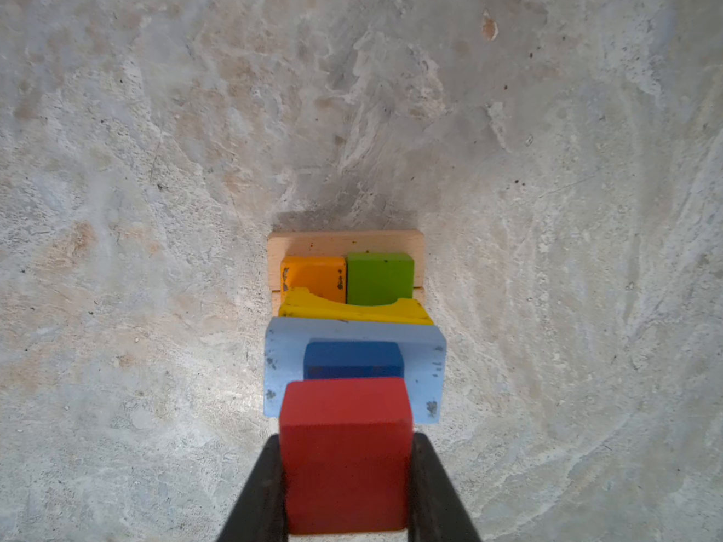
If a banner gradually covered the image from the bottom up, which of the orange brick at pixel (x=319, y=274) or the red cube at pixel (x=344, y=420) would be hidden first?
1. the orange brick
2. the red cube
2.
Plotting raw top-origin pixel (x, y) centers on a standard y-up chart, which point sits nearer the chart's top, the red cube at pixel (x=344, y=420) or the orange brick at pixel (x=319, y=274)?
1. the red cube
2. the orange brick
1.
